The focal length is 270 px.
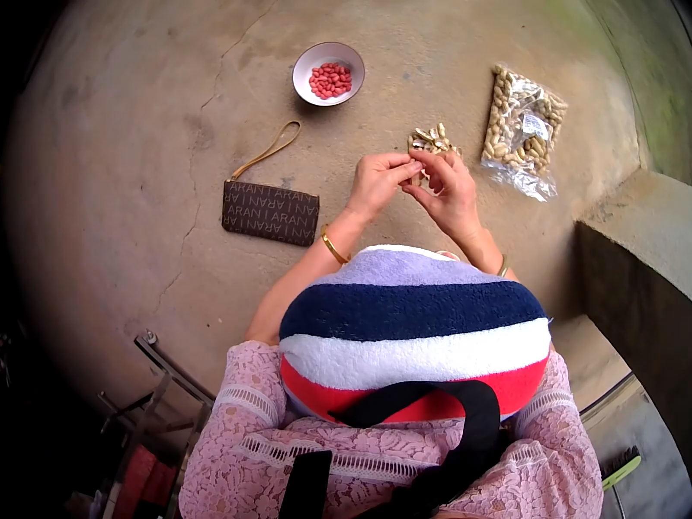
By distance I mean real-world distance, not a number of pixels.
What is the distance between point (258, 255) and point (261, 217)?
0.314 ft

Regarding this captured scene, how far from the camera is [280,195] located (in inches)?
18.64

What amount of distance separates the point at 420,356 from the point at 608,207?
65.2 centimetres

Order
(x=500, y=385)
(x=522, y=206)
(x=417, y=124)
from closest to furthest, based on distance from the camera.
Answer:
(x=500, y=385) → (x=417, y=124) → (x=522, y=206)

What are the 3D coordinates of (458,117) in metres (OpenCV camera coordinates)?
(0.202, -0.265, 0.409)

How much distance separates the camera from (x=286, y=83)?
398mm

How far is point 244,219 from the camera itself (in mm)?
498

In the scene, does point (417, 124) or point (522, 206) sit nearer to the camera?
point (417, 124)

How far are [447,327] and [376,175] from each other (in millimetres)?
201

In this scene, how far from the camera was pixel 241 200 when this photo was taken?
47.6cm

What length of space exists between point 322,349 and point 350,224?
18.2 cm

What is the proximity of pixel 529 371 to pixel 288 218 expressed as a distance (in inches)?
17.91

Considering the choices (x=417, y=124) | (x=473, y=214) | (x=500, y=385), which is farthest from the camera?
(x=417, y=124)

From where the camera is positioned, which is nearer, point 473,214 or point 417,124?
point 473,214

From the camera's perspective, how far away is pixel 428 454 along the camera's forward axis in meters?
0.167

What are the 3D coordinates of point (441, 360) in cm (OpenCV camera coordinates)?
(6.1, 6.6, 15.7)

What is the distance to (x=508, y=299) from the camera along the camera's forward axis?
0.173 m

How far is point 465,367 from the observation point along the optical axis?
0.503 ft

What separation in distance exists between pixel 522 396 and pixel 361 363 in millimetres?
132

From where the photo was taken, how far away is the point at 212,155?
462 millimetres

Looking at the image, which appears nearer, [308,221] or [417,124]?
[417,124]

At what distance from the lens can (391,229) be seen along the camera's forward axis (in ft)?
1.693

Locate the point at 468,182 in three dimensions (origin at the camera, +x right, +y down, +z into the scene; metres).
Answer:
(0.149, -0.095, 0.292)
